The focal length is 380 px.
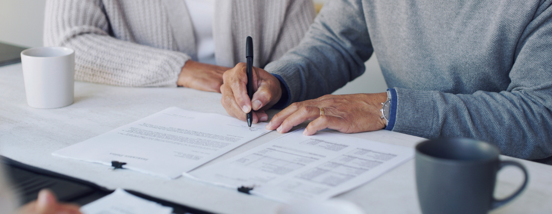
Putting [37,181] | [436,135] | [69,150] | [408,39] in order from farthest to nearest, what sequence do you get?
[408,39] > [436,135] > [69,150] > [37,181]

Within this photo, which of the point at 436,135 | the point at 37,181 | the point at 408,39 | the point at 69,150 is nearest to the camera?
the point at 37,181

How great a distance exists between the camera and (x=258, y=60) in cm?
148

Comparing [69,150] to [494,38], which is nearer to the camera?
[69,150]

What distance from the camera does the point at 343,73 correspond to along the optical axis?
1.22 metres

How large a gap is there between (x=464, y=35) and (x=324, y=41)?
0.40 metres

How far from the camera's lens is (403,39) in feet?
3.53

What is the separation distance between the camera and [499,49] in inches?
34.6

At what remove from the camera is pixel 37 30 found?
2.51m

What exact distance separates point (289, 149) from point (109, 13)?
92 centimetres

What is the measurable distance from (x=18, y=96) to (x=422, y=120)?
0.97 m

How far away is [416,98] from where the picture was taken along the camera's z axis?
2.55 ft

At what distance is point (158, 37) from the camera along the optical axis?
1356mm

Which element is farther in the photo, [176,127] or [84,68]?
[84,68]

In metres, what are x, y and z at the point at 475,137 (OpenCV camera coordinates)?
(0.40, 0.06, 0.78)

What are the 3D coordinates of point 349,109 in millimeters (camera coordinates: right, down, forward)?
(153, 4, 801)

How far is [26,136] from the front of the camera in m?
0.73

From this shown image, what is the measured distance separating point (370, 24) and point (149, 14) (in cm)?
74

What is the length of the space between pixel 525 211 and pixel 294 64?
67 centimetres

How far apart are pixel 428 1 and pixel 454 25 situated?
0.10m

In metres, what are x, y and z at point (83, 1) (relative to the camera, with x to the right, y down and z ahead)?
(-0.60, -0.33, 1.20)

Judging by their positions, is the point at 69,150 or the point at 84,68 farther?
the point at 84,68

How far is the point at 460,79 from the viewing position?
97cm
